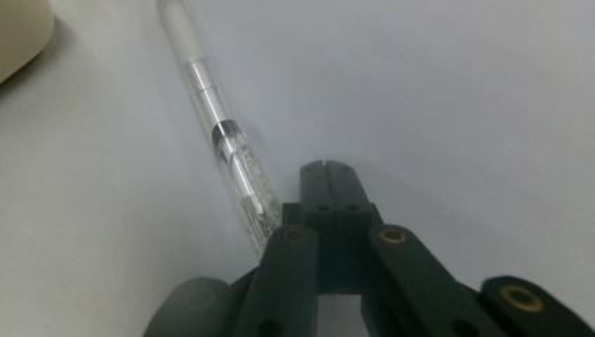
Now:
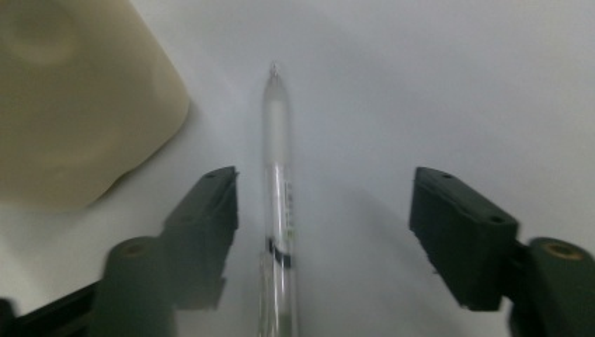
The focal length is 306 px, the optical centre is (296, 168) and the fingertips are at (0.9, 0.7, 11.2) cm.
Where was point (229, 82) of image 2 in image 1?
[110, 2]
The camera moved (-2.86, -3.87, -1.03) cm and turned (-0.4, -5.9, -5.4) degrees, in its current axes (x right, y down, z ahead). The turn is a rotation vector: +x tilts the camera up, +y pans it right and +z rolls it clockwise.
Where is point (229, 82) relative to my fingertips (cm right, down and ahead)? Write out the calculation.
Match in image 1: (110, 2)
Lens distortion: small
Without the rotation = (110, 2) rotated by (0.4, 5.9, 5.4) degrees = (165, -7)
Parallax in y = -7 - 82 = -89 px
Pixels from centre = -7 - 168 = -175 px
Depth = (focal length × move down - pixels from centre × move ahead) / parallax = (306 × (-3.87) - (-175) × (-1.03)) / (-89) = (-1184.22 - 180.25) / (-89) = -1364.47 / (-89) = 15.3 cm
Right of the camera = (x - centre x) × depth / focal length = (229 - 296) × 15.3 / 306 = -3.4 cm
Down from the camera = (y - centre y) × depth / focal length = (82 - 168) × 15.3 / 306 = -4.3 cm
Offset = (right, down, depth) - fingertips = (-3.4, -4.3, 15.3) - (0.9, 0.7, 11.2) = (-4.3, -5.0, 4.1) cm
Would closing now pinch that exact spot? no
